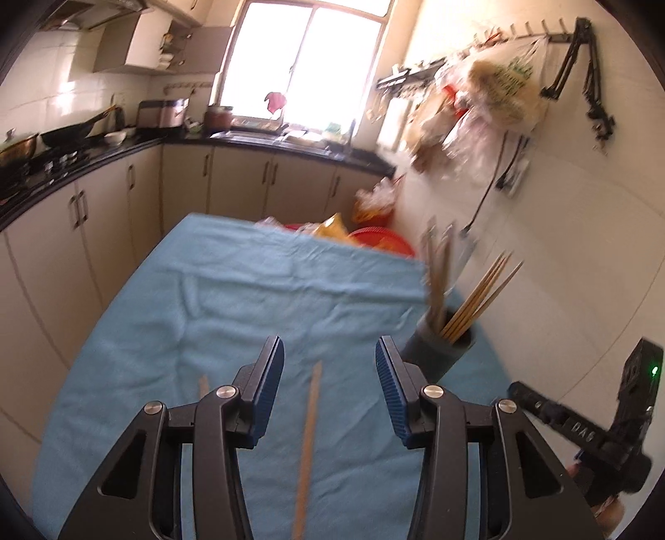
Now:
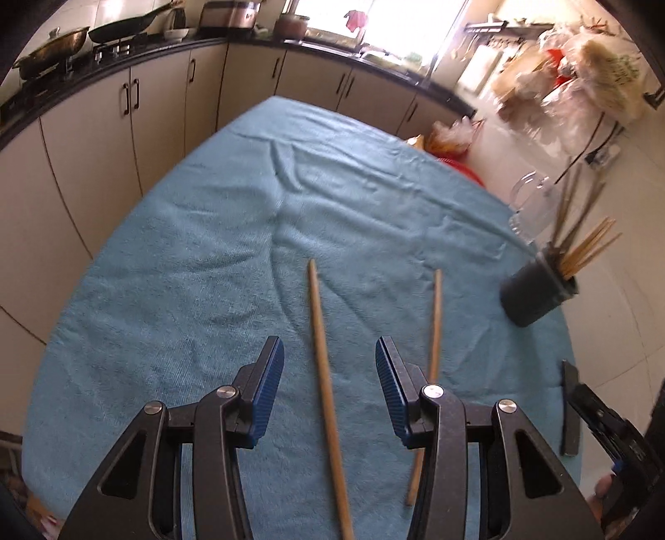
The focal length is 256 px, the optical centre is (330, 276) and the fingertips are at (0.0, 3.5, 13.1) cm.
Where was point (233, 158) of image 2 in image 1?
[150, 293]
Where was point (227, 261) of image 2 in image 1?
[148, 381]
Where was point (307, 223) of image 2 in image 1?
[203, 345]
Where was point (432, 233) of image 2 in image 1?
[317, 328]
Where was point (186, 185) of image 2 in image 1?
[118, 323]
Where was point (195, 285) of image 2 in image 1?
[129, 399]
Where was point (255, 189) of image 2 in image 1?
[165, 322]
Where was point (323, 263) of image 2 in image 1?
[215, 375]
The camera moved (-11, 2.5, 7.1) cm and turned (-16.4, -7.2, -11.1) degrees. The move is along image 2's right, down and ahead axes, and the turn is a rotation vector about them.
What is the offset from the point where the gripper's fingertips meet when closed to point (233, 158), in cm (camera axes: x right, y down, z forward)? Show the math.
Match in image 1: (150, 293)
Lens distortion: too large to triangulate
Depth by eye ~ 27.4 cm
Right of the camera ~ -11.9 cm
Down from the camera ~ -14.6 cm
From the fingertips = (right, down, depth) - fingertips = (-11.9, -14.6, 27.4) - (0.0, 3.5, 13.1) = (-11.9, -18.1, 14.3) cm
Would closing now pinch that exact spot? no
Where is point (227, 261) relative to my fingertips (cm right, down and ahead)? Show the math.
Match in image 1: (148, 381)
Lens distortion: too large to triangulate
Depth by eye ~ 19.5 cm
Right of the camera ~ -8.3 cm
Down from the camera ~ -1.2 cm
From the fingertips = (right, down, depth) - fingertips = (-8.3, -1.2, 19.5) - (0.0, 3.5, 13.1) = (-8.3, -4.7, 6.4) cm
Would closing now pinch that exact spot? no
